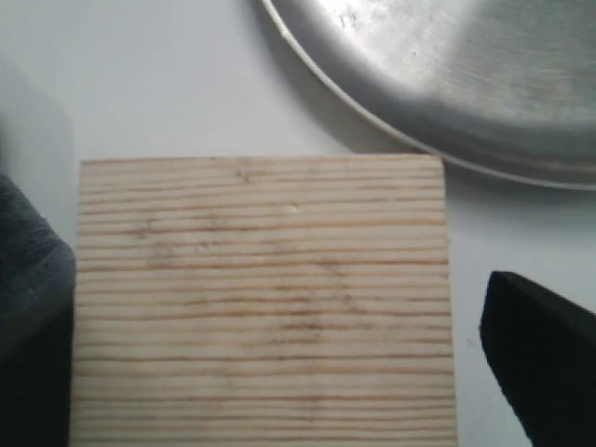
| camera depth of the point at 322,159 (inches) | 4 |
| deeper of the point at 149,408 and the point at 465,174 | point at 465,174 |
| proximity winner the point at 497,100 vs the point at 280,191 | point at 280,191 |
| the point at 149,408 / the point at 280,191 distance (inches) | 2 |
